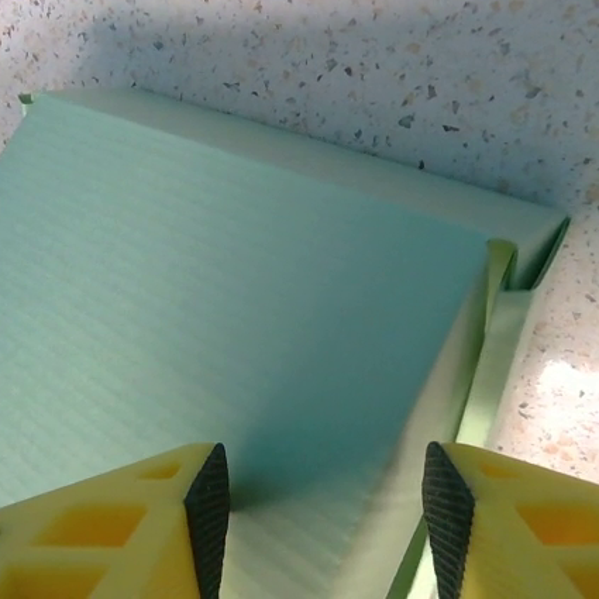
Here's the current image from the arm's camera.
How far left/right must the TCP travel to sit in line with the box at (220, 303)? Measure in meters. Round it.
0.02 m to the left
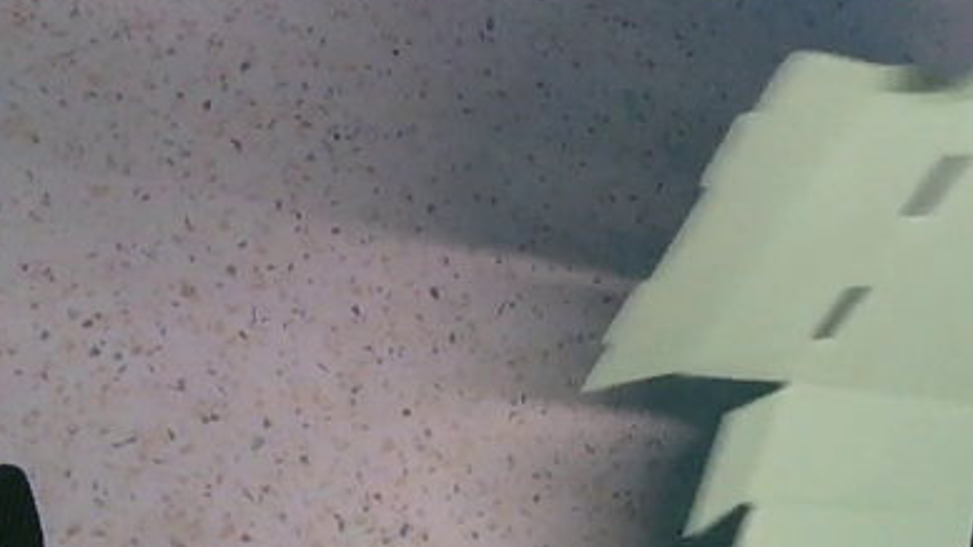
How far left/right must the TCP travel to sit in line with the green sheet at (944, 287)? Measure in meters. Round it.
0.13 m to the right
